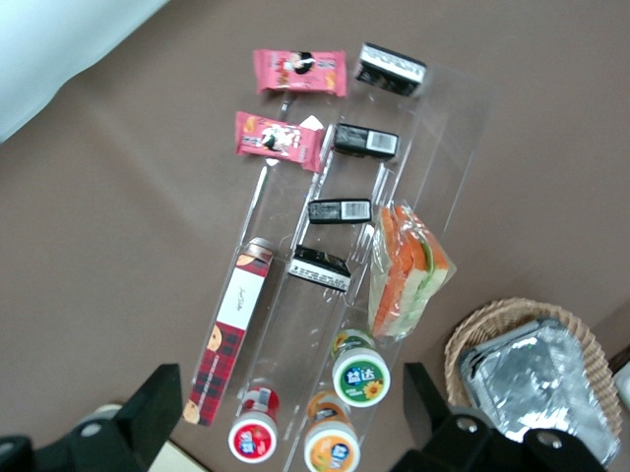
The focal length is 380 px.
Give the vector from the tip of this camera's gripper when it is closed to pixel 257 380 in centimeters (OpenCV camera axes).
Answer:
(-8.9, 17.7, 45.0)

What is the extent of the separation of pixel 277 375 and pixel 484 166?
18.03 inches

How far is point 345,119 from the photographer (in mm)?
564

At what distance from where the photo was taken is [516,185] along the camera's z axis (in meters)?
0.576

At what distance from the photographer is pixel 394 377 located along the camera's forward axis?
60.9 cm

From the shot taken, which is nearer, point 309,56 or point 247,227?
point 309,56

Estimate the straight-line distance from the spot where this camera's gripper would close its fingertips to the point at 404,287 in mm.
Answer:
218

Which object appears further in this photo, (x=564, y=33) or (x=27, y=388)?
(x=27, y=388)

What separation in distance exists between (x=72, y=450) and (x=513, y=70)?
25.78 inches

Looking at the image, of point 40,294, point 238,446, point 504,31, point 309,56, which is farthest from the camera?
point 40,294

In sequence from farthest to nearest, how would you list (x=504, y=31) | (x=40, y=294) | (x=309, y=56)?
(x=40, y=294)
(x=504, y=31)
(x=309, y=56)

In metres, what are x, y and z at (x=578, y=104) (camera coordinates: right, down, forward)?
(0.389, -0.198, 0.563)

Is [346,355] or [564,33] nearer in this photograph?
[346,355]

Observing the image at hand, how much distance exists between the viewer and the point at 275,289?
1.927ft

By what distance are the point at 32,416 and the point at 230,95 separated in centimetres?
60.5

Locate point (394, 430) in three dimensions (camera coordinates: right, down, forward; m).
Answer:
(0.122, 0.317, 0.616)

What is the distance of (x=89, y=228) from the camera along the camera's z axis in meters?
0.580

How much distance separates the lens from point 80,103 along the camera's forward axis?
1.839 ft

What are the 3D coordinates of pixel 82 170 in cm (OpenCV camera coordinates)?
(-36.0, -10.0, 57.1)

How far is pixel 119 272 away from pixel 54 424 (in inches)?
10.96

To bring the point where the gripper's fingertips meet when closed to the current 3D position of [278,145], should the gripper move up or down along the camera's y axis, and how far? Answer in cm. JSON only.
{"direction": "up", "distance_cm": 17.5}

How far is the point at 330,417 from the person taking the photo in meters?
0.395

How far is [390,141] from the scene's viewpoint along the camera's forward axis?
1.415 feet

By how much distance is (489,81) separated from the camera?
559 mm

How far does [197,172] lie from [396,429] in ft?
1.698

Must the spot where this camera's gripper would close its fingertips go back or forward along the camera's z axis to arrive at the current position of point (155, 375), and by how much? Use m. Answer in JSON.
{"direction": "back", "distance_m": 0.027}

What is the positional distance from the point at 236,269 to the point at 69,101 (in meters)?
0.373
